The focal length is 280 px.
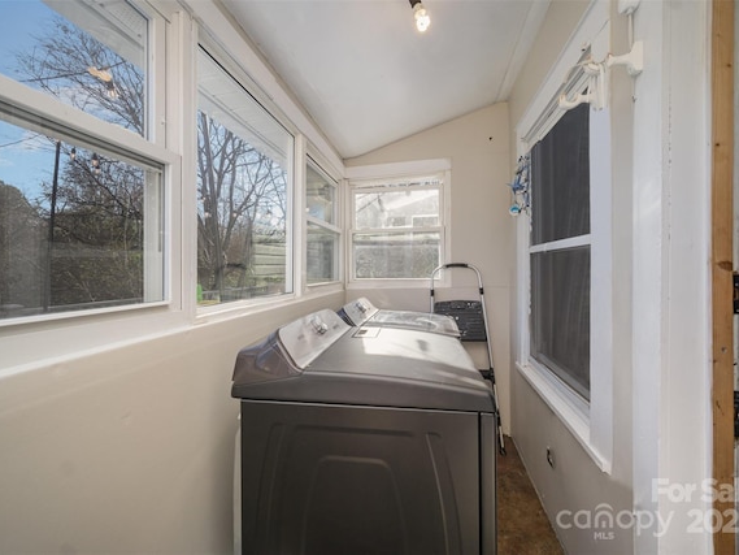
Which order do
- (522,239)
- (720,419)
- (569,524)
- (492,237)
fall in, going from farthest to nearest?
(492,237) → (522,239) → (569,524) → (720,419)

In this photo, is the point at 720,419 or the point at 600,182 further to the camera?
the point at 600,182

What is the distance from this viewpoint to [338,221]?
9.00 ft

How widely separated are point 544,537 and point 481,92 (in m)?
2.87

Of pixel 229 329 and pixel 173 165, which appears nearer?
pixel 173 165

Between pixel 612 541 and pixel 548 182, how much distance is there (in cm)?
173

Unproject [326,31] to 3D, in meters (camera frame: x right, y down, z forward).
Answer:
(-0.21, -1.19, 1.35)

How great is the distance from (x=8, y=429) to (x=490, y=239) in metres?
2.65

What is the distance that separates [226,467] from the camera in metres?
1.08

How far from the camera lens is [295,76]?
159 cm

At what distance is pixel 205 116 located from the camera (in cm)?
118

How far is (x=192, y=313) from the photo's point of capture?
0.99 metres

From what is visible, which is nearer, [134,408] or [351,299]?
[134,408]

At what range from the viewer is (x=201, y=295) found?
1.13 meters

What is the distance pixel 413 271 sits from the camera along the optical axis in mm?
2686

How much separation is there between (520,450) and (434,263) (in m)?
1.61

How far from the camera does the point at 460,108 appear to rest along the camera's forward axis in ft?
7.69

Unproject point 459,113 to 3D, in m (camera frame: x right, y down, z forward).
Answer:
(0.78, -1.43, 2.43)

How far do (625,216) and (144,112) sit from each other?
1630 millimetres

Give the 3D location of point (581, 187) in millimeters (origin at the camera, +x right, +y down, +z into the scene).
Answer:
(1037, -441, 1362)

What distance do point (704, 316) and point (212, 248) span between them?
65.7 inches

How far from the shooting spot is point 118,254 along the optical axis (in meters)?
0.84

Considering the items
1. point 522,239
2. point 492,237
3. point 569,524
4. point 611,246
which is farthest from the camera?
point 492,237
